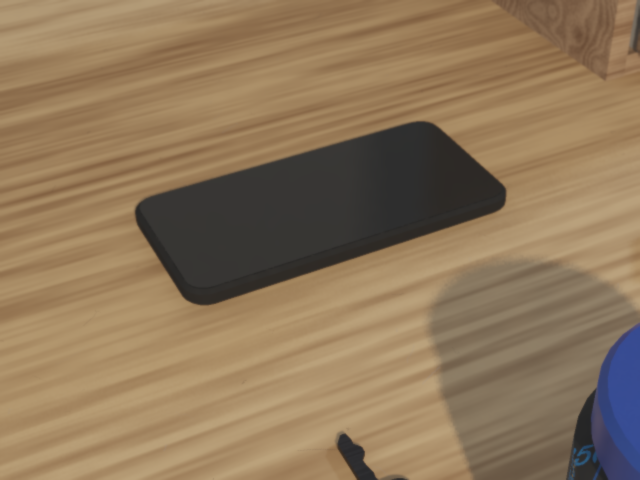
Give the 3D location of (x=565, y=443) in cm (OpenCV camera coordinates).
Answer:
(7.9, 6.6, 37.1)

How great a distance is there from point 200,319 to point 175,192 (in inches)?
2.82

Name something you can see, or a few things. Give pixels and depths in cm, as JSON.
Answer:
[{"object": "phone", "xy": [314, 210], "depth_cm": 46.0}]

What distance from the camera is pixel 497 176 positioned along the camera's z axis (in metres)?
0.492

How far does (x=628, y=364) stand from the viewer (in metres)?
0.262

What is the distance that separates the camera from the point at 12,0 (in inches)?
24.98

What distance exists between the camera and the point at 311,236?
1.465ft

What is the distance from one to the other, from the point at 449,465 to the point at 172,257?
0.138 meters

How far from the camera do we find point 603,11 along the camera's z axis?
0.542 meters

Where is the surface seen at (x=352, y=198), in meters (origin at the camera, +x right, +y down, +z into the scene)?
(0.013, -0.017, 0.466)

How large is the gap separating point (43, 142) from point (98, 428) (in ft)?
0.601

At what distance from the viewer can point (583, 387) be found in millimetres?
391

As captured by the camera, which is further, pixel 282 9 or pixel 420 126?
pixel 282 9

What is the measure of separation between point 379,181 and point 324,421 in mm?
130

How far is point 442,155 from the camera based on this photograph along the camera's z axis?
0.491 m

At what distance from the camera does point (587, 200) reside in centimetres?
47.7

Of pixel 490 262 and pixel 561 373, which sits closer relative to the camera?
pixel 561 373

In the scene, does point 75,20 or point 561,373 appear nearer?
point 561,373
